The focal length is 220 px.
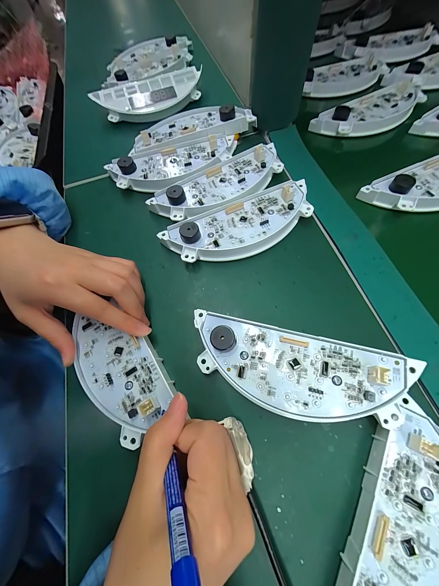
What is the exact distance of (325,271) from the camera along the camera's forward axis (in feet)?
0.848

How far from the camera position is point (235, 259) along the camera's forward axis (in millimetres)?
237

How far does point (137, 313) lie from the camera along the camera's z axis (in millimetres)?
196

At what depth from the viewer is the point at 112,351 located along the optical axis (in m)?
0.198

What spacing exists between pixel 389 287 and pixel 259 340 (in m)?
0.138

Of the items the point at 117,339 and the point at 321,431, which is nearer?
the point at 321,431

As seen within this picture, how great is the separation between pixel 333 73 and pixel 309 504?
23.93 inches

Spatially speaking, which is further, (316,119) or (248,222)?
(316,119)

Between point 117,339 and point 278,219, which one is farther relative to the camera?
point 278,219

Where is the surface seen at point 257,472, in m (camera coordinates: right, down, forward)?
(0.029, 0.138, 0.166)

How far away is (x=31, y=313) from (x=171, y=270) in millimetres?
128

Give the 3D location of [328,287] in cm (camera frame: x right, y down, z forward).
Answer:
(13.0, -0.7, 25.8)

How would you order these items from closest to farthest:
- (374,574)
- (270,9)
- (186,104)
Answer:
1. (374,574)
2. (270,9)
3. (186,104)

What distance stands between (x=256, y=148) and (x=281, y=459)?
0.333 m

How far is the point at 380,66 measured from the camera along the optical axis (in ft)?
1.255

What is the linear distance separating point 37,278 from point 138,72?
0.497m

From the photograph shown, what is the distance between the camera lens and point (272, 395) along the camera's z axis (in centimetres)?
16.9

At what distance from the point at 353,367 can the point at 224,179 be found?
0.799ft

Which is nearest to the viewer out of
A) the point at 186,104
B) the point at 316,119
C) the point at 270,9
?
the point at 270,9

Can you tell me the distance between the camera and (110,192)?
29.9 centimetres

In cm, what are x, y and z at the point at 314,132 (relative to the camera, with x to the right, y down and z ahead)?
(14.8, -25.0, 33.6)

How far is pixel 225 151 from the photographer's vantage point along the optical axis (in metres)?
0.286

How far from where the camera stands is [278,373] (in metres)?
0.174
